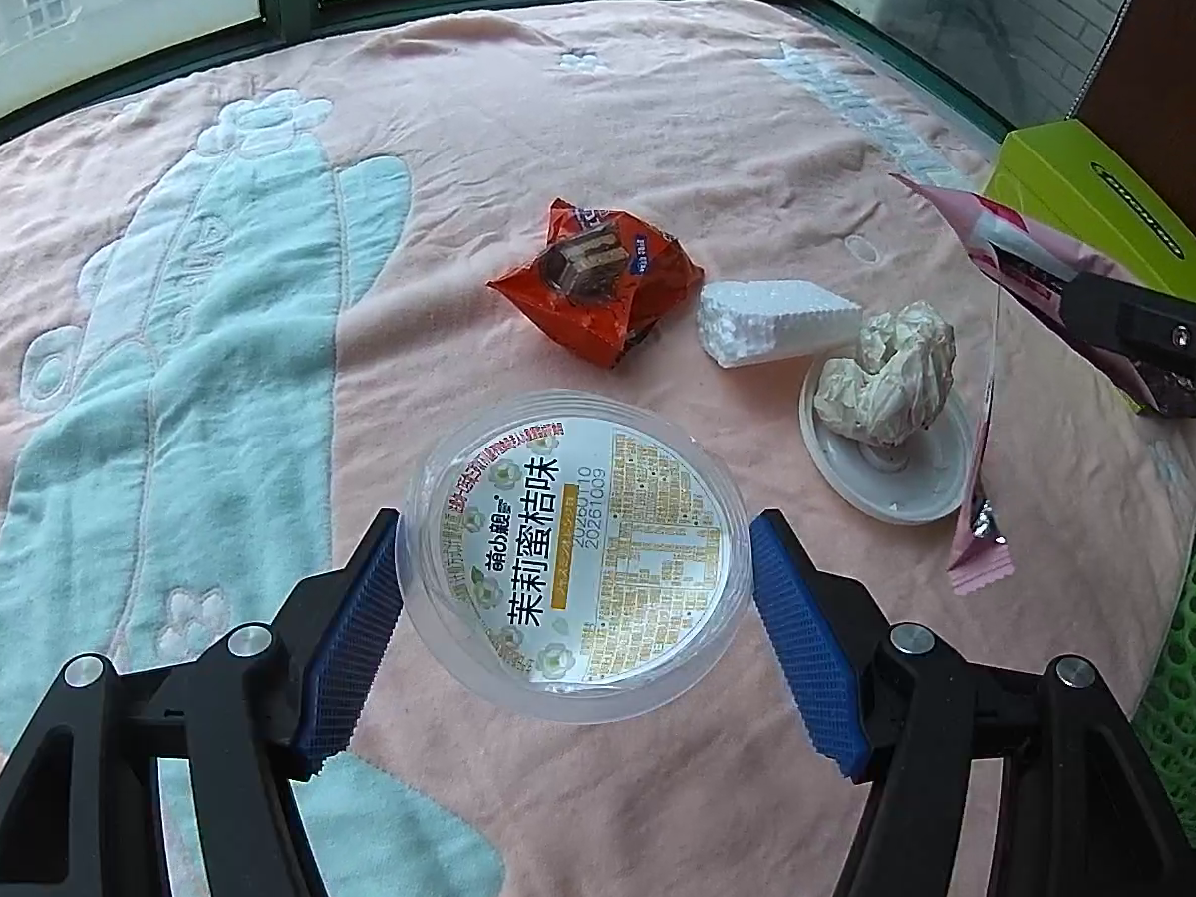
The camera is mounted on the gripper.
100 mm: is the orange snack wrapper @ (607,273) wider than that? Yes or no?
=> No
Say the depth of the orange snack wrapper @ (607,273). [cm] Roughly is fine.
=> About 27 cm
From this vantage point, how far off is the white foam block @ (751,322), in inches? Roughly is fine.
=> About 9 in
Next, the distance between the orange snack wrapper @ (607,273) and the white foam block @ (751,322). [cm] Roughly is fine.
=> About 7 cm
